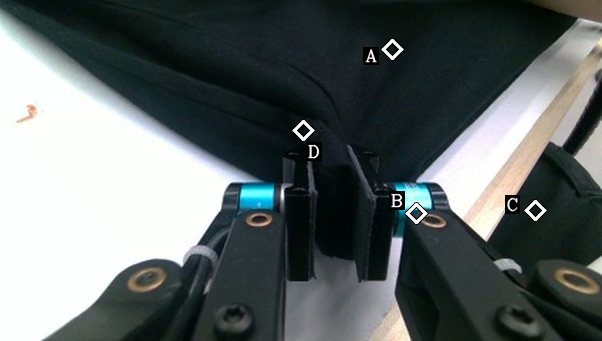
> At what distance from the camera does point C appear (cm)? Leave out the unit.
25.8
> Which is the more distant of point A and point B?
point A
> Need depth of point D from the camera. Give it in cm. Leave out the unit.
11.9
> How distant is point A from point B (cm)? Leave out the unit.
14.0
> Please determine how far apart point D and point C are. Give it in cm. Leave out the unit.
24.6
